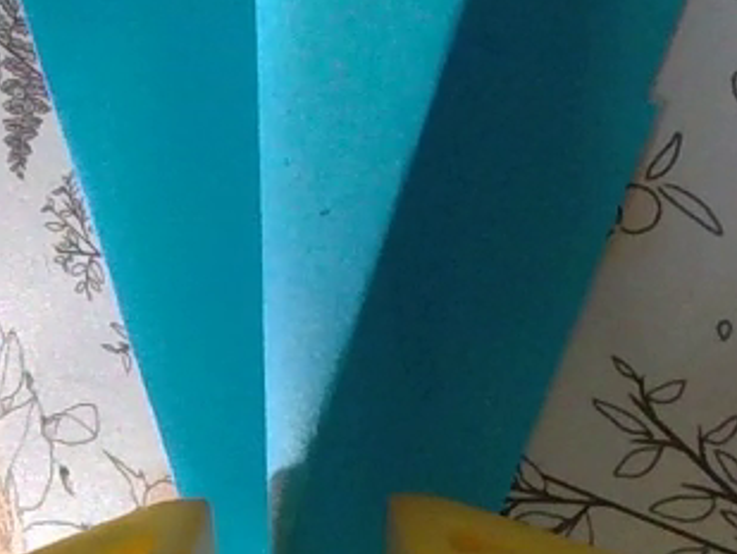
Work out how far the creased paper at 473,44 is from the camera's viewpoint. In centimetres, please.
Approximately 7.7 centimetres.
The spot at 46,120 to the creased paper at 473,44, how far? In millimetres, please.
Somewhere around 81 millimetres.
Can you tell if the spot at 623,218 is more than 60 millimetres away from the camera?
Yes
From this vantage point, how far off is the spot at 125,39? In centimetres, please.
Somewhere near 10.5 centimetres.
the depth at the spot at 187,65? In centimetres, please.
It's roughly 10.2 centimetres from the lens.
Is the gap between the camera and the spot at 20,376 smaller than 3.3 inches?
No
